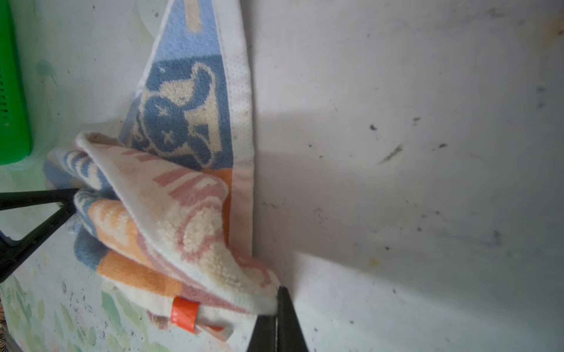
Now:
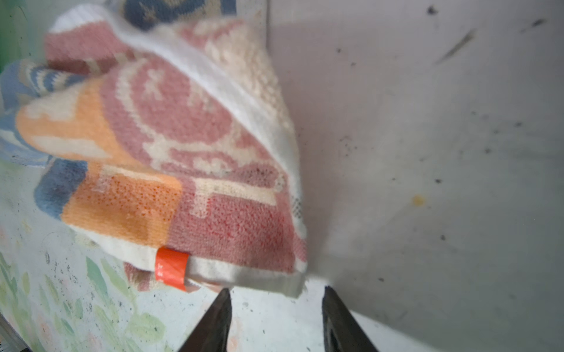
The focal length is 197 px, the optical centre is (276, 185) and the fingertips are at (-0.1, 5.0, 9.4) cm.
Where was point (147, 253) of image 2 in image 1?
[164, 301]
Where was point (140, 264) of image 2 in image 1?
[157, 311]
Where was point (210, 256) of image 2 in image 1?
[215, 305]
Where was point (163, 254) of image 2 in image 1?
[177, 303]
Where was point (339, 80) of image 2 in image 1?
[311, 167]
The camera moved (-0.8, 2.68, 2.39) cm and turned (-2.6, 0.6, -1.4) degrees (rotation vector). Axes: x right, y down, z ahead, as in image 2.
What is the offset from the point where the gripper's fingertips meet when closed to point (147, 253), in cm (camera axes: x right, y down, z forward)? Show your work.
Match in image 1: (164, 301)
Lens distortion: small, but non-square pixels can throw off triangulation
Depth ≈ 9.7 cm
Right of the camera ≈ -6.4 cm
Down from the camera ≈ 3.1 cm
From the fingertips = (right, down, depth) − fingertips = (-6.4, 3.1, 9.7) − (-0.1, 5.0, 9.4) = (-6.3, -1.9, 0.3) cm
Would the fingertips close on that exact spot? no
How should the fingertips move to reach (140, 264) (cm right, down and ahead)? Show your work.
Match in image 1: (157, 311)
Lens distortion: small, but non-square pixels can throw off triangulation
Depth ≈ 10.0 cm
Right of the camera ≈ -6.9 cm
Down from the camera ≈ 3.7 cm
From the fingertips = (right, down, depth) − fingertips = (-6.9, 3.7, 10.0) − (-0.1, 5.0, 9.4) = (-6.8, -1.3, 0.6) cm
Would the fingertips close on that exact spot? no
